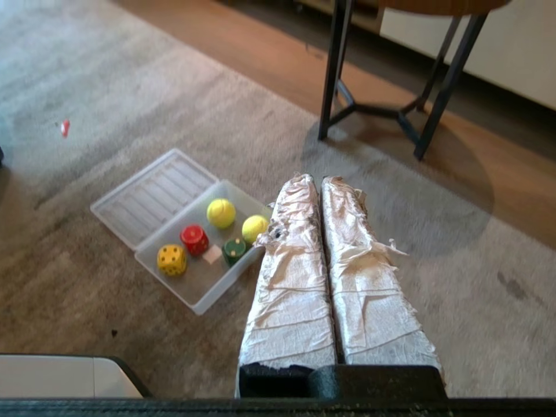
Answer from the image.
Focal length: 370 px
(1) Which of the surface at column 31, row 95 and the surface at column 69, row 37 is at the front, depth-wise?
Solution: the surface at column 31, row 95
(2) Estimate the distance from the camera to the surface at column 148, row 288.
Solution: 80.5 centimeters
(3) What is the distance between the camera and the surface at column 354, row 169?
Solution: 100.4 centimeters
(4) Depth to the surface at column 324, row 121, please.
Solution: 102.7 centimeters
